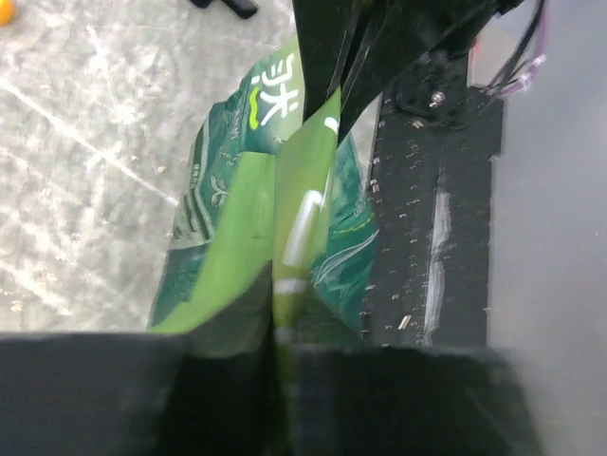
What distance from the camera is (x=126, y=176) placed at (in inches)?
11.32

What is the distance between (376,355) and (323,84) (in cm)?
9.3

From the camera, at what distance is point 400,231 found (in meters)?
0.31

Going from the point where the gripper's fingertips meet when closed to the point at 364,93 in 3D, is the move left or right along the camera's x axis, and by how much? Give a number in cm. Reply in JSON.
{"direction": "right", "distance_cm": 2.4}

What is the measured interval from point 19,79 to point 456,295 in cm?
39.4

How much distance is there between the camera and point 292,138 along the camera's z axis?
0.11 meters

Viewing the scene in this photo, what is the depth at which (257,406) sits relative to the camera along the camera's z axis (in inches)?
2.52

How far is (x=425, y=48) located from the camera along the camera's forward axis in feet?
0.30

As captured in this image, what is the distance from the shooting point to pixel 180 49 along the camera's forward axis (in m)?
0.33

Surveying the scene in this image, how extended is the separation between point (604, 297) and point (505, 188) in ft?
0.43

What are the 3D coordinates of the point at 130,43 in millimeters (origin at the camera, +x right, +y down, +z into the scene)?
(-149, -162, 319)

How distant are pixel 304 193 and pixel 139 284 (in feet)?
0.69

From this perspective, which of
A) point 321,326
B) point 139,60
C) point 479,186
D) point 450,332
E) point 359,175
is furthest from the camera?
point 479,186

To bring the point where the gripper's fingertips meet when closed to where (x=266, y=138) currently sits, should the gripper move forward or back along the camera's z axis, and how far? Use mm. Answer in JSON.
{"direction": "forward", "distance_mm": 19}

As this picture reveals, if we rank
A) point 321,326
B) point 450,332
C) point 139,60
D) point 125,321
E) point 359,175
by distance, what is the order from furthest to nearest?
point 139,60, point 450,332, point 125,321, point 359,175, point 321,326

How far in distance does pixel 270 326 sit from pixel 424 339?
23.5 centimetres

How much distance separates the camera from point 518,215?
337 mm

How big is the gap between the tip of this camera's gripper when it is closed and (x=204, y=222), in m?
0.07

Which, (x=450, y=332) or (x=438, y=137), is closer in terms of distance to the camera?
(x=450, y=332)

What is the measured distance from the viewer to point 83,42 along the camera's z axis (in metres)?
0.31

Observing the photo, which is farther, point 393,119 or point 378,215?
point 393,119

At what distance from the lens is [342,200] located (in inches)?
6.69

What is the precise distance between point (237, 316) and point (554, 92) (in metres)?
0.44

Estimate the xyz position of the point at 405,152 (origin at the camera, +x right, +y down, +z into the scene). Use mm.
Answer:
(93, -70, 335)

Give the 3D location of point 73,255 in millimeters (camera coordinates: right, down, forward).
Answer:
(-165, 18, 266)

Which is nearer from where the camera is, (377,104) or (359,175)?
(359,175)

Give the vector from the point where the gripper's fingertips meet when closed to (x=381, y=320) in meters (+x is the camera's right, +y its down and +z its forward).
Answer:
(0.068, 0.053, 0.142)
